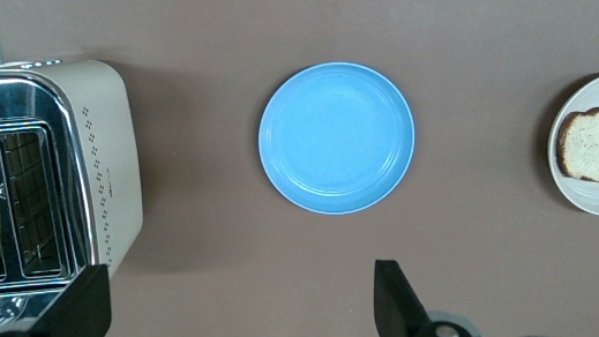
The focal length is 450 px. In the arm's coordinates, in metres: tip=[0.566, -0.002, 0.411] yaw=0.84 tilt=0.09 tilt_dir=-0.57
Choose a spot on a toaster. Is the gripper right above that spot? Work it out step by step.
Toaster: pixel (47, 124)
Where the gripper would land: (261, 94)
Error right in the image ≈ -0.186 m
Error up in the image ≈ 0.005 m, after correcting for the viewing angle (in raw pixels, the point is below the landing spot)
Image right, in the arm's axes = (cos(yaw), sin(yaw)) = (cos(0.84), sin(0.84)) = (0.667, 0.745)
Image up, in the arm's axes = (-sin(yaw), cos(yaw)) = (-0.745, 0.667)
Move = error right × image right + error up × image up = -0.186 × (0.667, 0.745) + 0.005 × (-0.745, 0.667) = (-0.128, -0.135) m
New position = tip + move = (0.566, -0.002) + (-0.128, -0.135) = (0.438, -0.137) m
Distance to move = √((-0.128)² + (-0.135)²) = 0.186 m
Lined up (within 0.02 m)? 0.186 ≥ 0.02, so no
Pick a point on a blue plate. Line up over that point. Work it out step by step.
Blue plate: pixel (337, 121)
Where the gripper would land: (261, 94)
Error right in the image ≈ 0.098 m
Error up in the image ≈ -0.036 m
Image right, in the arm's axes = (cos(yaw), sin(yaw)) = (cos(0.84), sin(0.84)) = (0.667, 0.745)
Image up, in the arm's axes = (-sin(yaw), cos(yaw)) = (-0.745, 0.667)
Move = error right × image right + error up × image up = 0.098 × (0.667, 0.745) + (-0.036) × (-0.745, 0.667) = (0.092, 0.049) m
New position = tip + move = (0.566, -0.002) + (0.092, 0.049) = (0.658, 0.047) m
Distance to move = √(0.092² + 0.049²) = 0.104 m
Already lined up (within 0.02 m)? 0.104 ≥ 0.02, so no
